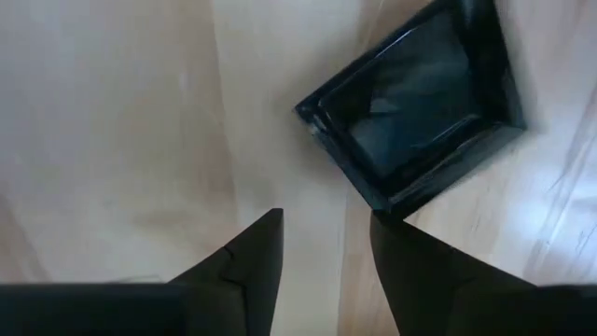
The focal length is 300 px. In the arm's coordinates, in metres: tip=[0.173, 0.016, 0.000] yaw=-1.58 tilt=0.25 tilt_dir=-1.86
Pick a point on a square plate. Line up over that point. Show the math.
Square plate: at (420, 111)
Going straight down, the gripper lands at: (317, 203)
Gap right in the image ≈ 0.034 m
Gap up in the image ≈ 0.038 m
Image right, in the arm's axes = (cos(yaw), sin(yaw)) = (cos(-1.58), sin(-1.58)) = (-0.009, -1.000)
Image up, in the arm's axes = (-sin(yaw), cos(yaw)) = (1.000, -0.009)
Move = gap right * image right + gap up * image up = 0.034 * (-0.009, -1.000) + 0.038 * (1.000, -0.009) = (0.038, -0.034) m
New position = tip + move = (0.173, 0.016) + (0.038, -0.034) = (0.211, -0.018) m
Distance to move = sqrt(0.038^2 + (-0.034)^2) = 0.051 m
Lined up to begin with (within 0.02 m)? 0.051 >= 0.02, so no
